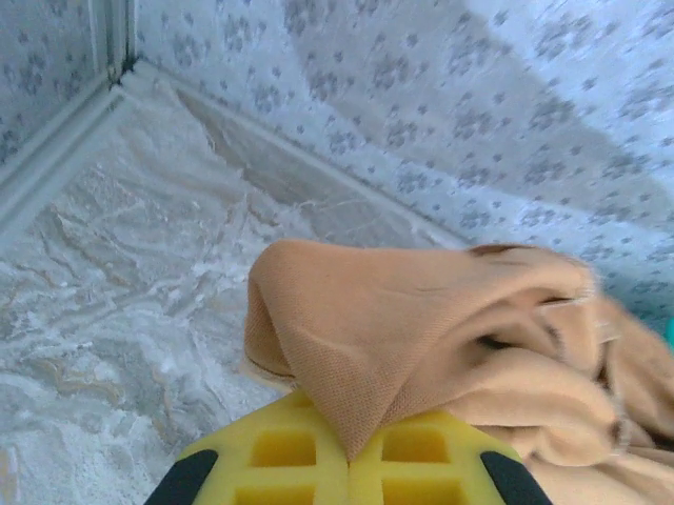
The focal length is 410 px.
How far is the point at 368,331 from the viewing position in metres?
0.082

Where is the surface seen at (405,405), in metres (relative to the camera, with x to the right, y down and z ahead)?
(0.011, 0.027, 0.074)

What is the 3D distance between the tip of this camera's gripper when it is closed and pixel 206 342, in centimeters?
36.4

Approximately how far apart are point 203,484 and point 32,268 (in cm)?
42.9

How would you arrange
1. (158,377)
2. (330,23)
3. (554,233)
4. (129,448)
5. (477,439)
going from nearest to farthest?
(477,439), (129,448), (158,377), (330,23), (554,233)

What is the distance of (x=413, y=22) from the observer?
1.363 ft

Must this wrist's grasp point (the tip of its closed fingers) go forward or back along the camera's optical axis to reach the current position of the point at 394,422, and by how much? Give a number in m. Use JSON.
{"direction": "back", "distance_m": 0.021}

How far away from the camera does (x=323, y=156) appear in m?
0.596

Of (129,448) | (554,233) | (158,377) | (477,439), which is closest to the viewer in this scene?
(477,439)

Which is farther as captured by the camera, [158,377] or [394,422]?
[158,377]

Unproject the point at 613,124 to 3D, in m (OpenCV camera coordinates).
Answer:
(0.294, -0.139, 0.443)

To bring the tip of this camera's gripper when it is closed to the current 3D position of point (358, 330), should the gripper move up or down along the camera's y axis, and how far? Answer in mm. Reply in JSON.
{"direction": "up", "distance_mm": 20}

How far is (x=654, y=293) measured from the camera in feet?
2.108

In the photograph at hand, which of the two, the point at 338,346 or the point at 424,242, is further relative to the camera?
the point at 424,242

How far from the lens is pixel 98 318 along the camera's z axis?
0.391 meters

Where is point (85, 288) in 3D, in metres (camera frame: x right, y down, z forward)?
(-0.248, 0.035, 0.396)

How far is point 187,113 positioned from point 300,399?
1.730 feet

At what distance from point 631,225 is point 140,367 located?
618mm

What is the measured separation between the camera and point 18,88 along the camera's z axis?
41.8cm

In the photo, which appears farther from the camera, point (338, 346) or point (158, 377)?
point (158, 377)

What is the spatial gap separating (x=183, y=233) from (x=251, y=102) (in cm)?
21.4

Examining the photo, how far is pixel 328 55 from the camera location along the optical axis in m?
0.471

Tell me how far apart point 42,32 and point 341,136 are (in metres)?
0.343

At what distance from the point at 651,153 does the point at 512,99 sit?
168mm

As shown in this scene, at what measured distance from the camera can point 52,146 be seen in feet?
1.450

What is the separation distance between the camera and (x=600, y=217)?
1.806ft

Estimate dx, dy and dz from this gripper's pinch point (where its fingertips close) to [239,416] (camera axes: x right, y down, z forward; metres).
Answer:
(-0.103, 0.127, 0.316)
